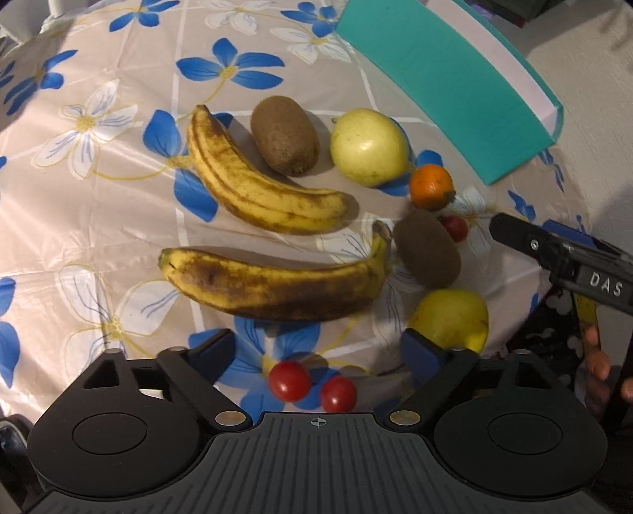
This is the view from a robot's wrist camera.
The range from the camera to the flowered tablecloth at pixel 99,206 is 17.2 cm.
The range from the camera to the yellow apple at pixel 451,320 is 18.3 cm.
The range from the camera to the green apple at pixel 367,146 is 20.1 cm.
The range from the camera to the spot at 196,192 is 19.9 cm.
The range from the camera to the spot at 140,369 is 7.6 cm.
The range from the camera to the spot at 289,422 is 6.0 cm.
